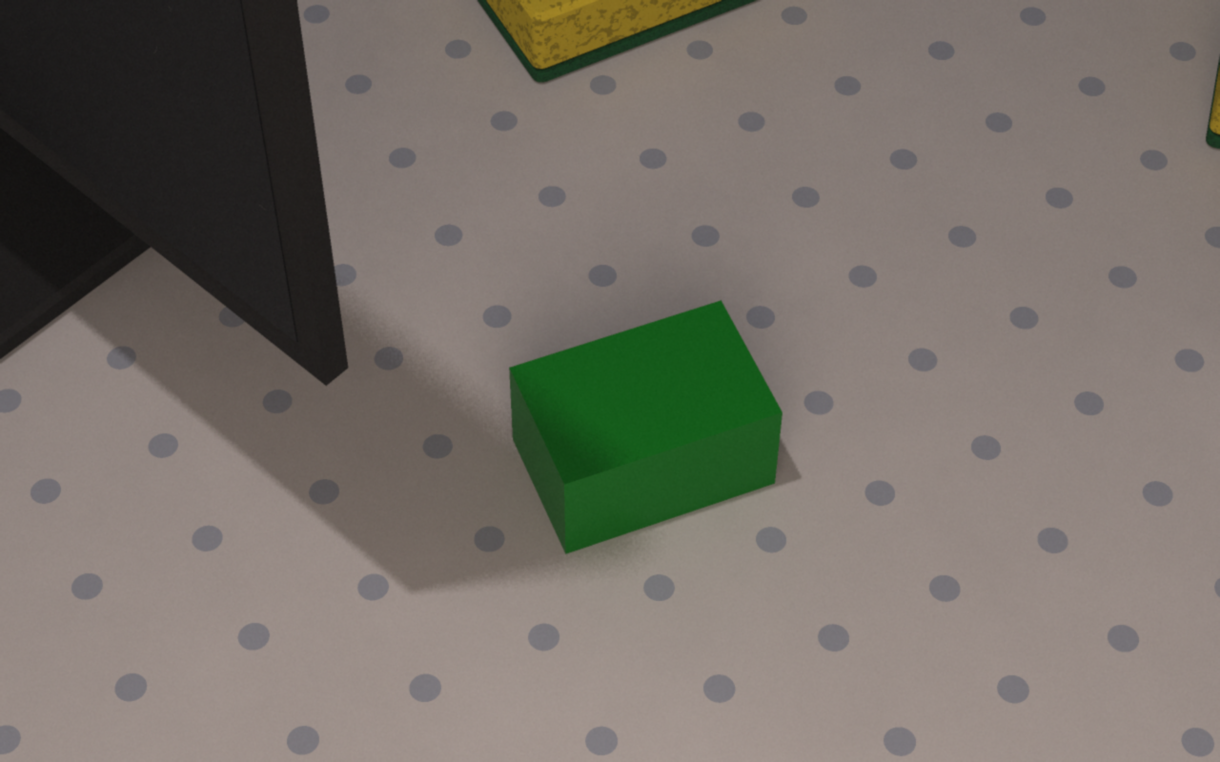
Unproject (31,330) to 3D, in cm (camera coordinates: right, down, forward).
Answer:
(-18.4, -1.6, 76.6)

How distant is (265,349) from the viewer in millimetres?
767

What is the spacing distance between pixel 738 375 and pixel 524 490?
0.249 feet

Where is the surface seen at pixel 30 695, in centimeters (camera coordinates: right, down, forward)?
(-16.7, 9.1, 69.3)

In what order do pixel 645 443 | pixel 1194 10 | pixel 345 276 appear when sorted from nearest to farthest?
pixel 645 443 → pixel 345 276 → pixel 1194 10

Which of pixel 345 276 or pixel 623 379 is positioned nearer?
pixel 623 379

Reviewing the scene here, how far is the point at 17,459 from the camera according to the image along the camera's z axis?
742 mm

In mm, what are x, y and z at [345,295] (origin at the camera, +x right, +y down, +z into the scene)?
(-86, -28, 780)

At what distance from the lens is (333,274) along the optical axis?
0.60 metres

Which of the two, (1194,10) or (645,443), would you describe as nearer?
(645,443)

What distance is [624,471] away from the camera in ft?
2.29

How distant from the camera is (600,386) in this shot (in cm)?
71.3

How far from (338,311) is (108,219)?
204 millimetres

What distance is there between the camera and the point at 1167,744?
68.5cm

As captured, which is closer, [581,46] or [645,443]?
[645,443]

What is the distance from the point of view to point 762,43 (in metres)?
0.85

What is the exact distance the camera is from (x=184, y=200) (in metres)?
0.61

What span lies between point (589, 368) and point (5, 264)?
200 millimetres

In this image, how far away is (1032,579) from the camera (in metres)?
0.72

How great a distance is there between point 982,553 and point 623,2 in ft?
0.77

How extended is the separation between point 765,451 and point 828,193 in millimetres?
123

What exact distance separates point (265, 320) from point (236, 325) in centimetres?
14.9

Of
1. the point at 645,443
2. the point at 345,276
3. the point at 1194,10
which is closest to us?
the point at 645,443
